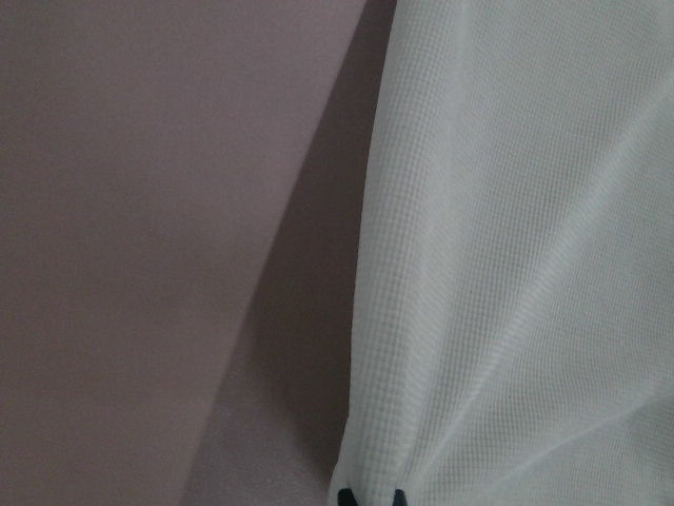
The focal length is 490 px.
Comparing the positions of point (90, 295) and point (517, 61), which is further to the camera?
point (517, 61)

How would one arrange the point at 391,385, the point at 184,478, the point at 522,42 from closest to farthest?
1. the point at 391,385
2. the point at 184,478
3. the point at 522,42

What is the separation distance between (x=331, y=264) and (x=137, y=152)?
0.085 meters

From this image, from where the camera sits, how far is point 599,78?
242mm

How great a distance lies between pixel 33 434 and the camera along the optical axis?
0.170 m

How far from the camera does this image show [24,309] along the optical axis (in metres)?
0.170

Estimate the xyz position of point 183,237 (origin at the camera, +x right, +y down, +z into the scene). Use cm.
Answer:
(-5.8, -0.7, 18.5)

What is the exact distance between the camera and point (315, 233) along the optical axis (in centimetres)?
19.9

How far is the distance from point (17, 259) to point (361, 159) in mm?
133

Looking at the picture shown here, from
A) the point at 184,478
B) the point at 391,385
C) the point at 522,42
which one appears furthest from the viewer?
the point at 522,42

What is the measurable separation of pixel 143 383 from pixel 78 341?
27mm

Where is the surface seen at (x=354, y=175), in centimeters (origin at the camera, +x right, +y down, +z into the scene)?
(0.7, -3.3, 20.3)

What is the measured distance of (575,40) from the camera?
0.238 meters

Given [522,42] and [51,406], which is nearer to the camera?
[51,406]

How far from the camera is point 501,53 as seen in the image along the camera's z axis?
22.6 centimetres

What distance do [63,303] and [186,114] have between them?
82 millimetres

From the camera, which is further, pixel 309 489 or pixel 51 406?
pixel 309 489

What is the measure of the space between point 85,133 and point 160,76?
0.034 m

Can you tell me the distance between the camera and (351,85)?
203 millimetres

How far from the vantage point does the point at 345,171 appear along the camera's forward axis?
7.96 inches

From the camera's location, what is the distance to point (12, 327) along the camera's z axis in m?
0.169

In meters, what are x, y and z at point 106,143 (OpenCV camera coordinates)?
(-0.084, -0.041, 0.177)

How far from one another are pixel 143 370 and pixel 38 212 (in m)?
0.067
